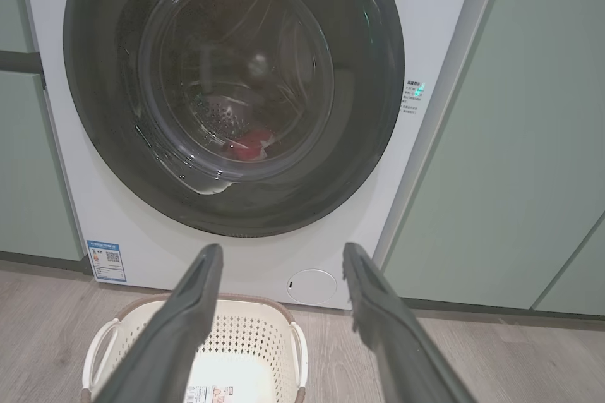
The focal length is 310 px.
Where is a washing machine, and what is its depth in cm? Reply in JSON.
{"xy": [239, 102], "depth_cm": 52.4}
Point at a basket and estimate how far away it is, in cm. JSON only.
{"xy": [250, 361], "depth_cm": 61.4}
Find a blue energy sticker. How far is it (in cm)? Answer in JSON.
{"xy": [104, 252], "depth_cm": 66.3}
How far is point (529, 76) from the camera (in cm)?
47.0
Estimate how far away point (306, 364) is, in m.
0.452
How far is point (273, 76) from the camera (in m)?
0.491
